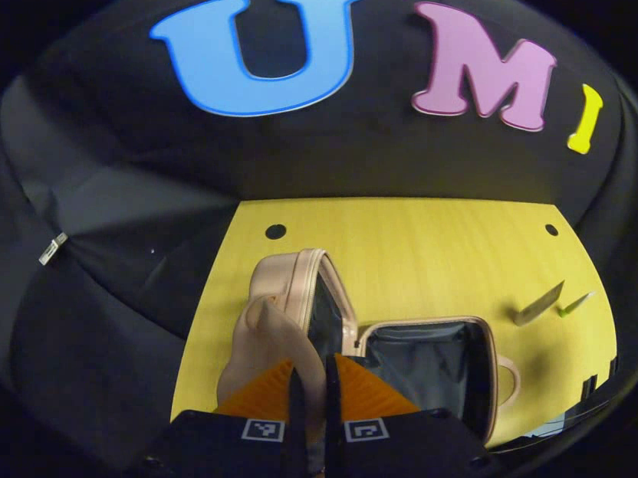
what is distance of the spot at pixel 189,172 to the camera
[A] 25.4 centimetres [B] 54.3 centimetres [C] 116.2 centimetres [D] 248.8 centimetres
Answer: B
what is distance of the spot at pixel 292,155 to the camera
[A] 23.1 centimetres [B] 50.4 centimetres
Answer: B
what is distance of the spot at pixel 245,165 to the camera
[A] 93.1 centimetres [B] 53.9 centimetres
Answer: B
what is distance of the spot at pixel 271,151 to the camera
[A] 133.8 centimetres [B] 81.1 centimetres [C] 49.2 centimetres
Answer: C
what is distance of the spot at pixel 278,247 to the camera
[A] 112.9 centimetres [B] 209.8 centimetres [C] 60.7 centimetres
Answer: C
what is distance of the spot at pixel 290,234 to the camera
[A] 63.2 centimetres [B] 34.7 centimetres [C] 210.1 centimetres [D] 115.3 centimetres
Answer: A
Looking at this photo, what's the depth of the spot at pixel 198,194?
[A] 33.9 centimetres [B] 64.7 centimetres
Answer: B
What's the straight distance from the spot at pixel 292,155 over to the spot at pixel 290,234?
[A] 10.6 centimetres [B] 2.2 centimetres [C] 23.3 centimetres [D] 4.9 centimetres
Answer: C
